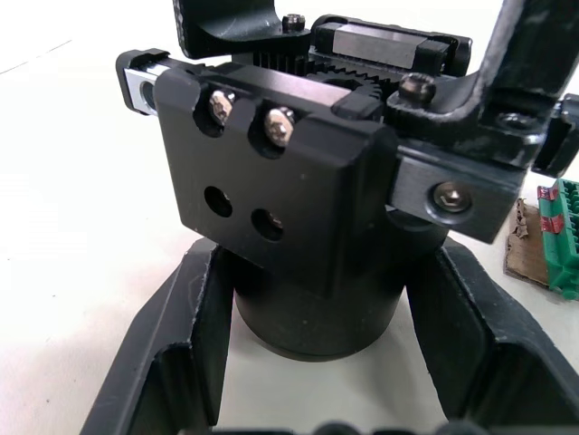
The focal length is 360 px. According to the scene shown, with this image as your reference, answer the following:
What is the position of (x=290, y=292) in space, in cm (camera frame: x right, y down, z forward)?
(0.0, 1.5, 7.1)

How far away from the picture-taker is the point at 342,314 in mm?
74

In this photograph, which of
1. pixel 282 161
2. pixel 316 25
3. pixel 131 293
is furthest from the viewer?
pixel 131 293

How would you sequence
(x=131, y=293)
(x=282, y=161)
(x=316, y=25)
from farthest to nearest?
(x=131, y=293) > (x=316, y=25) > (x=282, y=161)

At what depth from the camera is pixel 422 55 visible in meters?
0.067

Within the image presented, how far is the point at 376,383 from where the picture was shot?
0.090 meters

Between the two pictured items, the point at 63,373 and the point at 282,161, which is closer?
the point at 282,161

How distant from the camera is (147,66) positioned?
0.230 feet

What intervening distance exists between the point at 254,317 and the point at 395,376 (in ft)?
0.132

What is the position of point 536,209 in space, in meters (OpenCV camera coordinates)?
(0.098, -0.003, 0.139)

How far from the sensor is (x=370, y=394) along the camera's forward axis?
3.46 inches

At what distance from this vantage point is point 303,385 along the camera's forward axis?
0.089 m

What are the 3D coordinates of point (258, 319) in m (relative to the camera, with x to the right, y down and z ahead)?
(-0.008, 0.025, 0.084)

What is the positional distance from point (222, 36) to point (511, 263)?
11.4cm

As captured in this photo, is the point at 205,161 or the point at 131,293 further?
the point at 131,293

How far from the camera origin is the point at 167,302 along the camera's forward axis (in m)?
0.063

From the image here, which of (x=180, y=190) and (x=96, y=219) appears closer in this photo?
(x=180, y=190)

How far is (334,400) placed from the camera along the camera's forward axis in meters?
0.087

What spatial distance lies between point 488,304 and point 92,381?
0.304ft

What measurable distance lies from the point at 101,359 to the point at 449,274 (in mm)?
88

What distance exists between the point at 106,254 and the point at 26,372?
4.0cm

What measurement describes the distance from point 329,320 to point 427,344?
0.022 metres

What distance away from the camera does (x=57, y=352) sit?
0.093 metres
